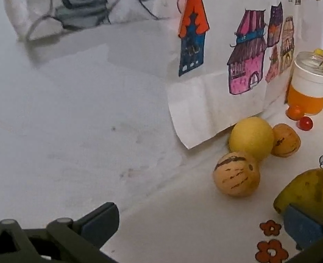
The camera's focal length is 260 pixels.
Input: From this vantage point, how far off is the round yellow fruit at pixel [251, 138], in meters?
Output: About 0.297 m from the camera.
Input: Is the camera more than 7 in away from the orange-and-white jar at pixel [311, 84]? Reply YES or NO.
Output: YES.
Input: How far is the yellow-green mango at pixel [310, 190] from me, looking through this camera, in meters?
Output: That's 0.206 m.
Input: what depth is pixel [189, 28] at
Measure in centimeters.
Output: It's 23.8 cm away.
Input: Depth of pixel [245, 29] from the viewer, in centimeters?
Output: Its depth is about 28.5 cm.
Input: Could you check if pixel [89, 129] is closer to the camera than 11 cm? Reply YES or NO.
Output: NO.
